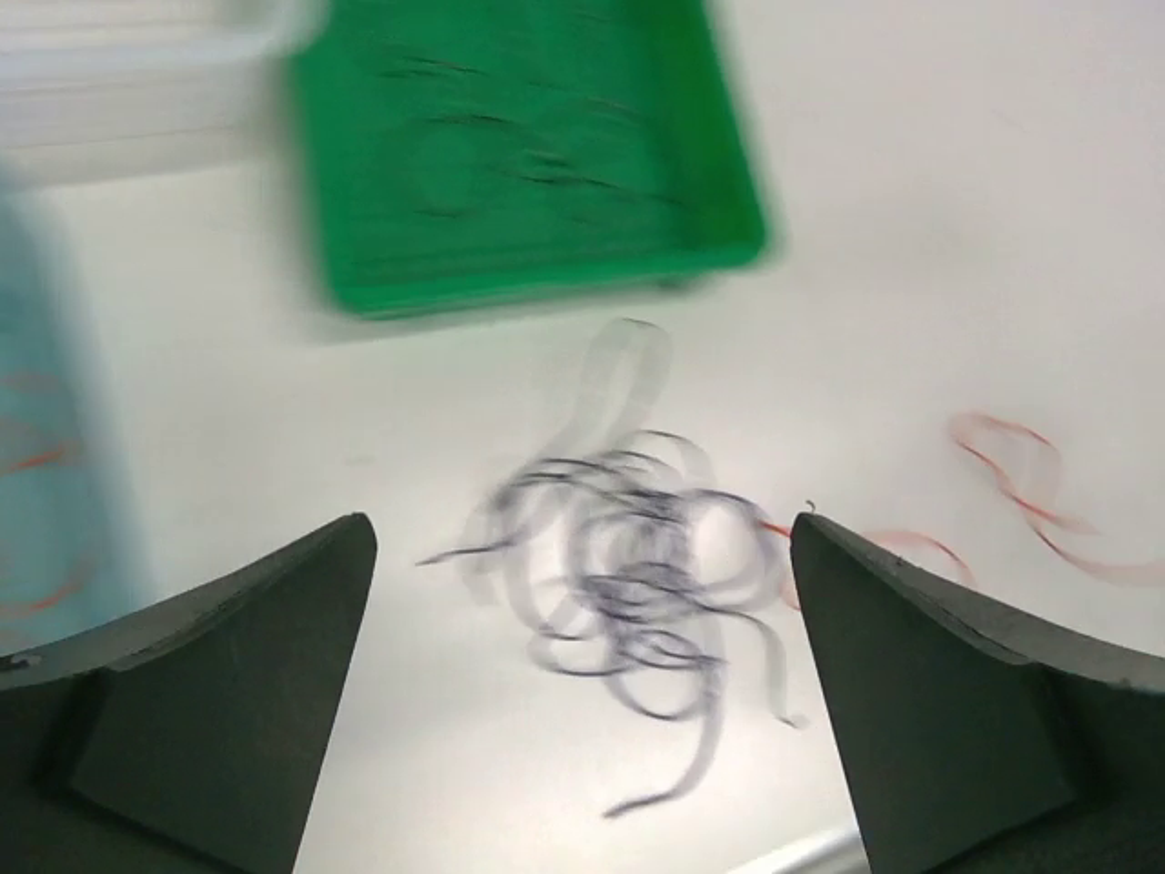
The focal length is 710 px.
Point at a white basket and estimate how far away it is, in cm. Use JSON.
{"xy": [95, 71], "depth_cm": 30.7}
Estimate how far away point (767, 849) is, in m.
0.40
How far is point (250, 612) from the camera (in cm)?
9.8
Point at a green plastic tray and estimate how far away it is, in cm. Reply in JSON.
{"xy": [506, 150], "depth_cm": 42.8}
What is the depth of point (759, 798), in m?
0.40
